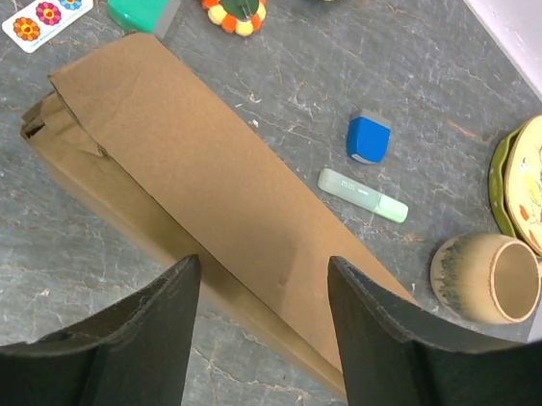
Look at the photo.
**Question:** Let me know the depth of the point at (147, 331). Report lengths in cm.
**Answer:** The camera is 8.4 cm from the point at (147, 331).

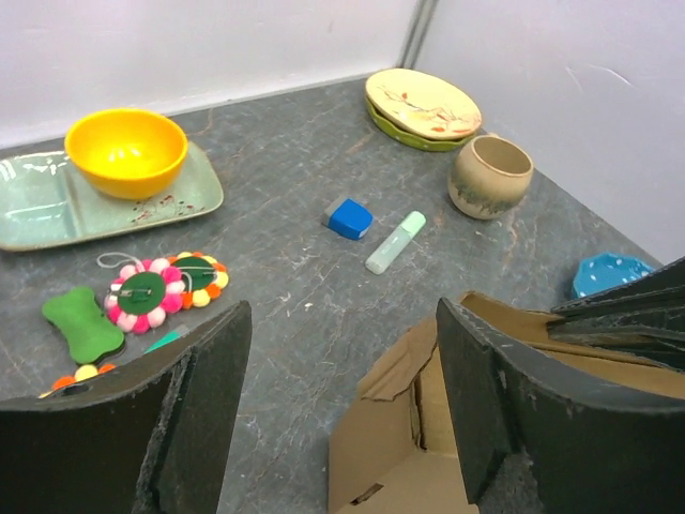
**Question:** Let me know the depth of the point at (82, 218). Report lengths in cm.
**Answer:** The camera is 41.9 cm from the point at (82, 218).

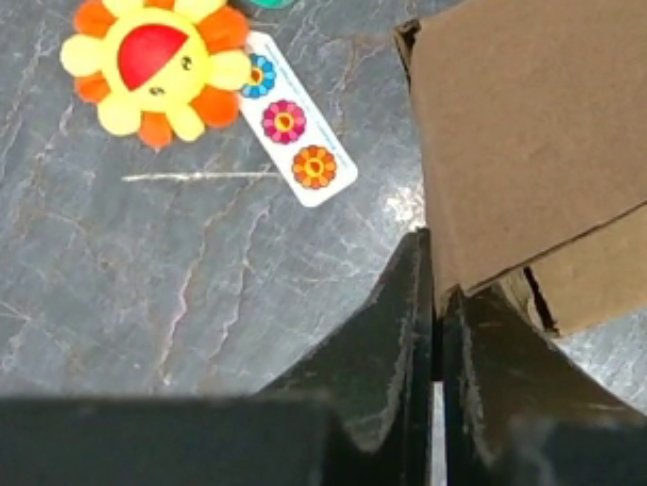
**Question:** Let me know the depth of the point at (77, 331). Report lengths in cm.
**Answer:** The camera is 37.8 cm from the point at (77, 331).

